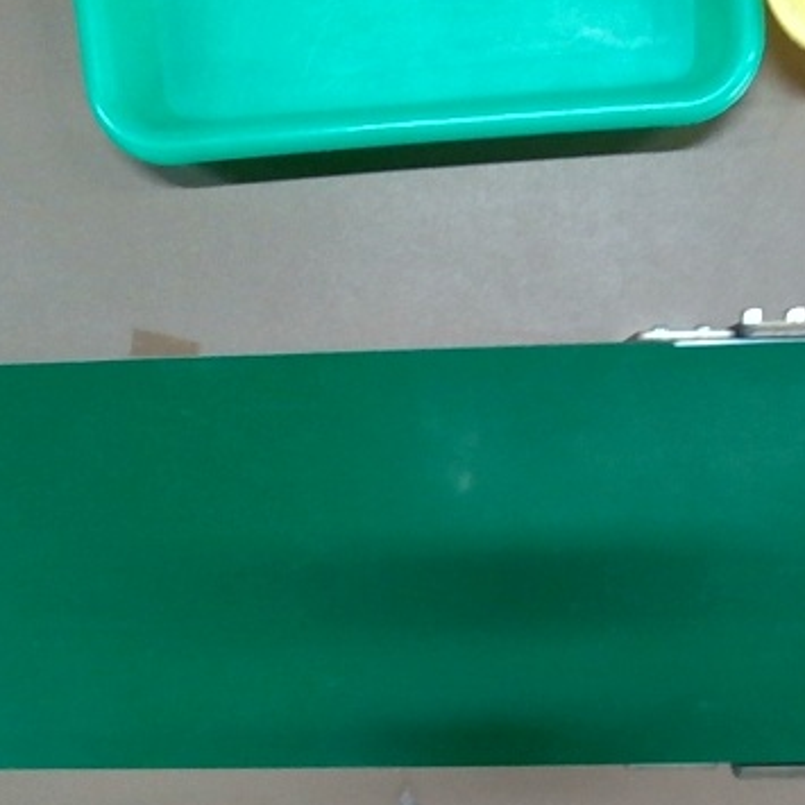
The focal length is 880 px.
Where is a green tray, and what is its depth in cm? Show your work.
Location: (416, 64)
Endpoints: (82, 75), (753, 75)
Size in pixels = 753 − 82 = 671 px
Actual size ≈ 25.0 cm
Depth = focal length × actual size / size in pixels = 880 × 25.0 / 671 = 32.8 cm
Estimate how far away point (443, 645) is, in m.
0.309
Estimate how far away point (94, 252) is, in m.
0.363
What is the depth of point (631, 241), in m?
0.353
